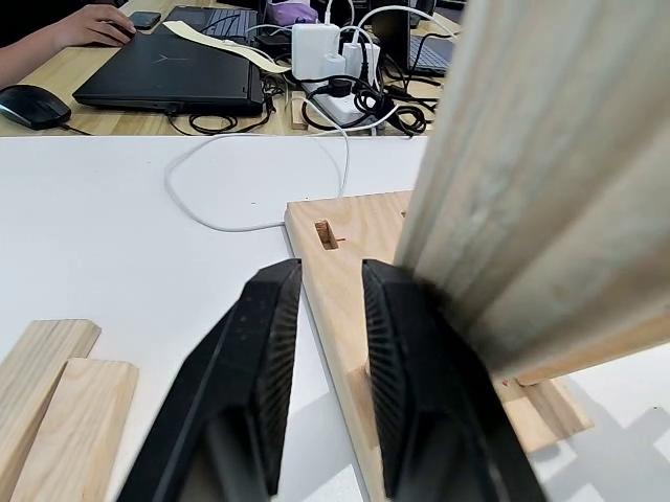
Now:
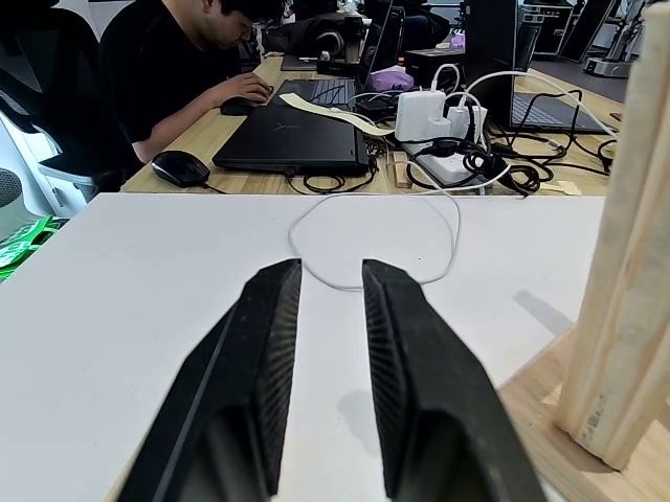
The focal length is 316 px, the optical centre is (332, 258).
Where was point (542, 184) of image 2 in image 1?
[428, 126]
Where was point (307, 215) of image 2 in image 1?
[188, 158]
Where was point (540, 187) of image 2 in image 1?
[426, 129]
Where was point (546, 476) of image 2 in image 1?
hidden
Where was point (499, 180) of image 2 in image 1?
[388, 120]
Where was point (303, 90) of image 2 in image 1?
[195, 19]
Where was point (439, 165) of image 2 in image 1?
[334, 106]
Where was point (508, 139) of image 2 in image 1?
[404, 82]
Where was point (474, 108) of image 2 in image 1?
[367, 45]
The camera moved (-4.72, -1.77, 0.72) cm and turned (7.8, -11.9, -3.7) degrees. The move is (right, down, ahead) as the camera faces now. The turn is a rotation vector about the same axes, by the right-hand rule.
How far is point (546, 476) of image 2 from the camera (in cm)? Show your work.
Same point in image 1: hidden, so can't triangulate
Depth ≈ 17.2 cm
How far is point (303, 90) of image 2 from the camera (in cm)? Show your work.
Same point in image 1: (195, 19)
Lens distortion: small
With the camera's turn undone = (195, 19) rotated by (-7.8, 11.9, 3.7) degrees = (287, 86)
Disparity in x = 287 - 303 = -16 px
Pixels from centre = 287 - 332 = -45 px
Depth = (focal length × move right - pixels from centre × move ahead) / disparity = (316 × (-4.72) - (-45) × 0.72) / (-16) = (-1491.52 - (-32.4)) / (-16) = -1459.12 / (-16) = 91.2 cm
